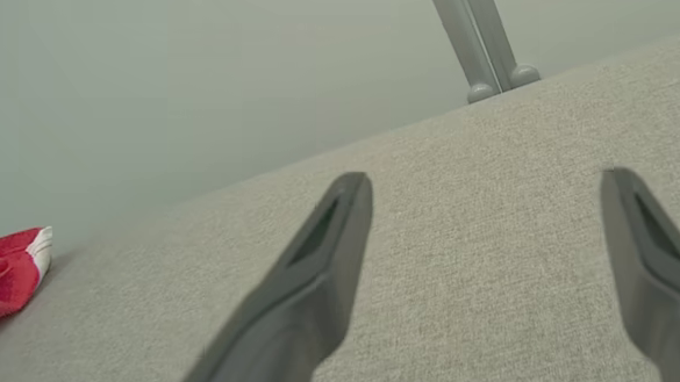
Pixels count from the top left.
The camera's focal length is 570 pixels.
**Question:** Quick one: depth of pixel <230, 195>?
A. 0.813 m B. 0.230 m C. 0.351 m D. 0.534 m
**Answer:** D.

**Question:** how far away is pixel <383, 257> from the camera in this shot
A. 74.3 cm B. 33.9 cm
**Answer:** B.

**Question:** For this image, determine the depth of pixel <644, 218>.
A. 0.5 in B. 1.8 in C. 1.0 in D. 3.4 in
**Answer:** D.

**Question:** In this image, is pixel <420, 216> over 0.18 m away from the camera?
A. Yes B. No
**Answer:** A.

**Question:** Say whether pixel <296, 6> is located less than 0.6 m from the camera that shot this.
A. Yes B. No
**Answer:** B.

